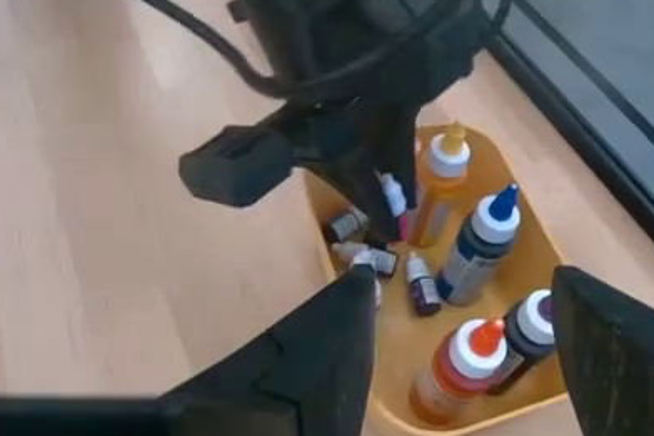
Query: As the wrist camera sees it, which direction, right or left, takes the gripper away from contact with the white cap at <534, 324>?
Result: left
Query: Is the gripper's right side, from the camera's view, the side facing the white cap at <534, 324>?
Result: yes
